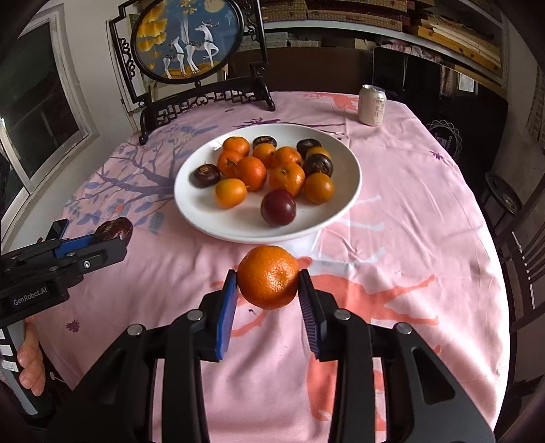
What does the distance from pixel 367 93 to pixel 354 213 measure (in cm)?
31.5

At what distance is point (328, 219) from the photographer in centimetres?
20.4

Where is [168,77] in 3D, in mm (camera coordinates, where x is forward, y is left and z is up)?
(424, 278, 398)

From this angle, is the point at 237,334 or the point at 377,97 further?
the point at 377,97

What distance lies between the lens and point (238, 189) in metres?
0.25

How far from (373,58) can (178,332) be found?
4.057ft

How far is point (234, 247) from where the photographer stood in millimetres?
235

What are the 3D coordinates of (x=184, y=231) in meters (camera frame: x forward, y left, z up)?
(0.257, 0.111, -0.012)

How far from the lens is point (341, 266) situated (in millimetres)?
200

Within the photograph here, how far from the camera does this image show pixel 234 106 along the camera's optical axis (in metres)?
0.55

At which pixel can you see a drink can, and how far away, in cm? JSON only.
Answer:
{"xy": [372, 105], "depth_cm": 37.0}

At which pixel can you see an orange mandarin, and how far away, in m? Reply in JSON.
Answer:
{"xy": [268, 277], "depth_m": 0.113}

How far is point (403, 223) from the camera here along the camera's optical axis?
0.23 metres

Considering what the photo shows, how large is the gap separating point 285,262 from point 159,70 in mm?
604

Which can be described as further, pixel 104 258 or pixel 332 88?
pixel 332 88

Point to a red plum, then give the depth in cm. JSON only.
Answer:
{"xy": [278, 208], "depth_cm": 21.4}

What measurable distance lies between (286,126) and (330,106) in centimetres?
23.9

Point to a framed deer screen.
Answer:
(189, 41)

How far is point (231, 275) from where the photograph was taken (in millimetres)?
113

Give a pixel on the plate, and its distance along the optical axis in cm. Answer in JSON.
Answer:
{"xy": [198, 211], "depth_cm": 25.4}

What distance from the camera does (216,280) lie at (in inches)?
8.24
